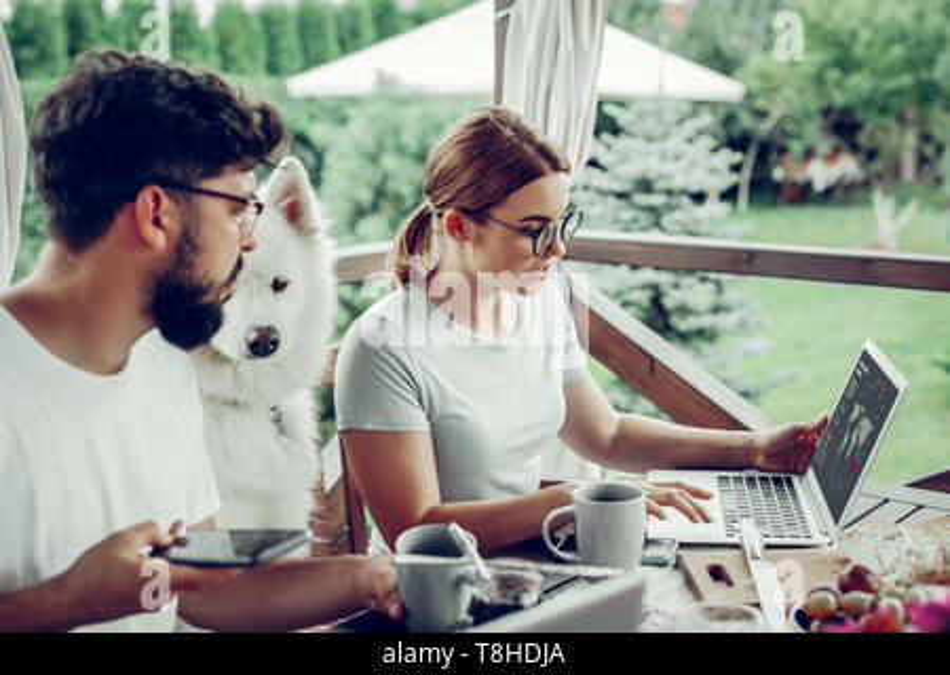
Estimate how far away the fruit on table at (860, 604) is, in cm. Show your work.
Opposite edges: (836, 602), (878, 602)
Real size parallel to the image plane ~ 4.2 cm
Size in pixels = 878 - 836 = 42 px
Focal length ~ 910 px
Distance from the camera = focal length * real size / size in pixels = 910 * 4.2 / 42 = 91.0 cm
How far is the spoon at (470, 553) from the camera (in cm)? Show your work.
Opposite edges: (450, 522), (491, 580)
Real size parallel to the image plane ~ 7.5 cm
Size in pixels = sqrt((491 - 450)**2 + (580 - 522)**2) = 71 px
Distance from the camera = focal length * real size / size in pixels = 910 * 7.5 / 71 = 96.1 cm
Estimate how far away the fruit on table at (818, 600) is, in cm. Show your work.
Opposite edges: (802, 604), (838, 604)
Real size parallel to the image plane ~ 3.8 cm
Size in pixels = 838 - 802 = 36 px
Distance from the camera = focal length * real size / size in pixels = 910 * 3.8 / 36 = 96.1 cm
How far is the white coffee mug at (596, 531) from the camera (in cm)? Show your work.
Opposite edges: (542, 525), (646, 525)
Real size parallel to the image plane ~ 12.9 cm
Size in pixels = 646 - 542 = 104 px
Distance from the camera = focal length * real size / size in pixels = 910 * 12.9 / 104 = 112.9 cm
